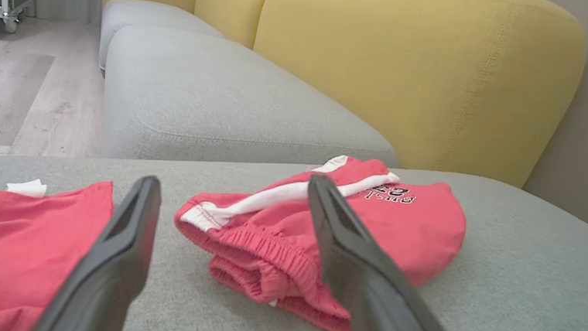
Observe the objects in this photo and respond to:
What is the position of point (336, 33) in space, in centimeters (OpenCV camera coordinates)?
(12.1, -38.0, 111.2)

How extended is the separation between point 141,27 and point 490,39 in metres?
1.112

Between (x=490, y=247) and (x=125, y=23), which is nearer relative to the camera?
(x=490, y=247)

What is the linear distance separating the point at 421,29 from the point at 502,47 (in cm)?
17.5

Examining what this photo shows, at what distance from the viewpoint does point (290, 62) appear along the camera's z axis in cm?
133.3

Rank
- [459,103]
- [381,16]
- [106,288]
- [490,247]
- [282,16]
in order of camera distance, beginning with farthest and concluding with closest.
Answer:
1. [282,16]
2. [381,16]
3. [459,103]
4. [490,247]
5. [106,288]

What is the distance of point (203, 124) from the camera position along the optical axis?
617mm

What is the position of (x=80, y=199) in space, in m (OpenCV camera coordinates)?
(-0.161, 0.027, 0.266)

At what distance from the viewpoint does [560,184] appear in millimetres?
907

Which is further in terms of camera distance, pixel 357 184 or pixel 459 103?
pixel 459 103

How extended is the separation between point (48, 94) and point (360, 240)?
1674 millimetres

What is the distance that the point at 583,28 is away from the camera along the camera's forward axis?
0.880 metres

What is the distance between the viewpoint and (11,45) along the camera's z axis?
6.228 feet

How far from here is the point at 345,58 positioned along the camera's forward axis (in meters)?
1.069

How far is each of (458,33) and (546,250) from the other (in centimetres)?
49.0

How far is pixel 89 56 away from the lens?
2.041m

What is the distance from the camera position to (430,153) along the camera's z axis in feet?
2.714

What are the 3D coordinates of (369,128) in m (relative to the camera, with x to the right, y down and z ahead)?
(0.162, -0.081, 0.867)

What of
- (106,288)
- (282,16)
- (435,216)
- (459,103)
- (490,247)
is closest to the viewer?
(106,288)

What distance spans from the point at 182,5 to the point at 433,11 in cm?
210.7

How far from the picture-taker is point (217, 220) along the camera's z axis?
23.2cm

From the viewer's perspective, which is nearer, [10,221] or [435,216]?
[10,221]

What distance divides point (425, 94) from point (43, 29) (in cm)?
266.2
